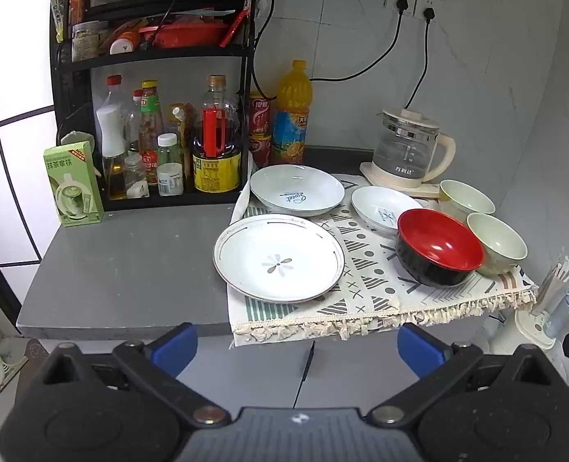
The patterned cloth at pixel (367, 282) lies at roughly 46 centimeters from the camera.
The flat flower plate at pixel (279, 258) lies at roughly 48 centimeters from the camera.
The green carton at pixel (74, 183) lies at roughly 46 centimeters from the camera.
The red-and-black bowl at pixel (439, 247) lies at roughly 51 centimeters from the camera.
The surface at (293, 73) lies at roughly 61 centimeters from the camera.
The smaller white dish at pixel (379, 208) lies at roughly 64 centimeters from the camera.
